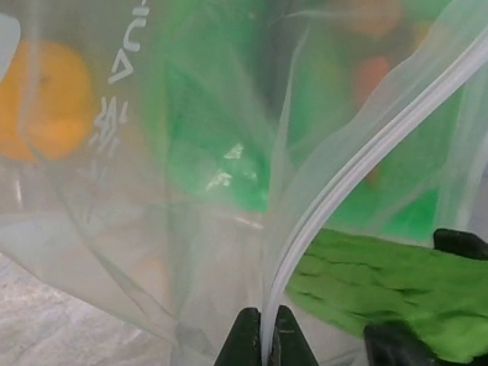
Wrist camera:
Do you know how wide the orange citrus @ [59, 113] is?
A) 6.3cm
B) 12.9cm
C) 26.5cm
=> A
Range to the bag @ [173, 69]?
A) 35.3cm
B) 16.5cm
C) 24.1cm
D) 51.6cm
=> A
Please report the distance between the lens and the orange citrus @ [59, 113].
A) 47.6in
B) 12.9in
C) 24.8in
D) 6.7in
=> B
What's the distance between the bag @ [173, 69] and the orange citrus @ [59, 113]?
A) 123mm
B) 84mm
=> B
